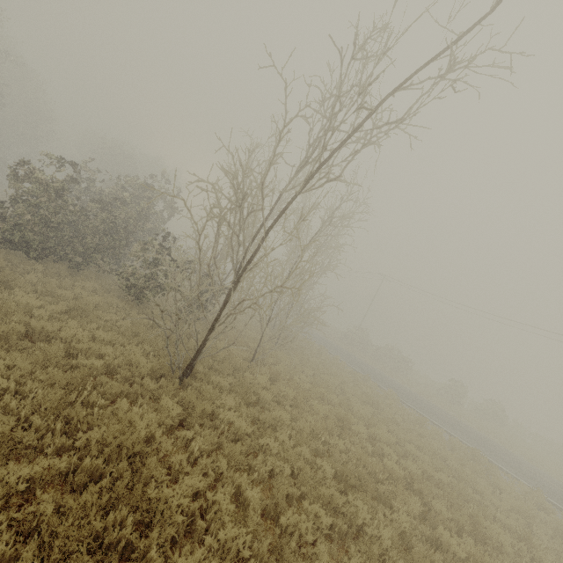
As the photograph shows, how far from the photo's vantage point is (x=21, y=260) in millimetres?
12844

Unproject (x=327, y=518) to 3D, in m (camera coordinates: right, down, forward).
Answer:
(0.86, 4.43, 5.26)

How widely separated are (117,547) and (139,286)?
10439 mm

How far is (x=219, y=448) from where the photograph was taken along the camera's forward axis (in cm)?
664

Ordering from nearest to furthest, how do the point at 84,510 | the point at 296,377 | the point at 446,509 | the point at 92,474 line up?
the point at 84,510 < the point at 92,474 < the point at 446,509 < the point at 296,377

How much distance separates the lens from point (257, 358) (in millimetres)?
13297

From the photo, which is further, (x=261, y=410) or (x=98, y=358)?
(x=261, y=410)

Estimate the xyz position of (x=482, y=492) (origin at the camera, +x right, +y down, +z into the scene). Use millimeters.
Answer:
(7637, 8005, 10695)

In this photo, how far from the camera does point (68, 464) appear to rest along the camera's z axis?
4418mm

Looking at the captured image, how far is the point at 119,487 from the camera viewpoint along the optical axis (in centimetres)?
420

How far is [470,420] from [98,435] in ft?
98.0

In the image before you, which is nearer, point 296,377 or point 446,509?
point 446,509

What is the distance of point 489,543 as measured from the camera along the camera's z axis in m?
7.34

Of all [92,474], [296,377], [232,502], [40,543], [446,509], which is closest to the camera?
[40,543]

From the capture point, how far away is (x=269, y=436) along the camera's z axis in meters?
7.29

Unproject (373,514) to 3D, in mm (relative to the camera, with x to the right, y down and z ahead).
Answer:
(2098, 5311, 6426)

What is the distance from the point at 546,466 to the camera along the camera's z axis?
2052cm

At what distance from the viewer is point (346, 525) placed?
5.61 m

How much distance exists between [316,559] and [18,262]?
14.8 meters

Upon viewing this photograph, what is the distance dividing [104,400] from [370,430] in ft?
30.4

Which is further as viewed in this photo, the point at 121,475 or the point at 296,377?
the point at 296,377

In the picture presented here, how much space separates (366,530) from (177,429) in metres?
4.45

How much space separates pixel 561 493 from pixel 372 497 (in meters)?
15.4
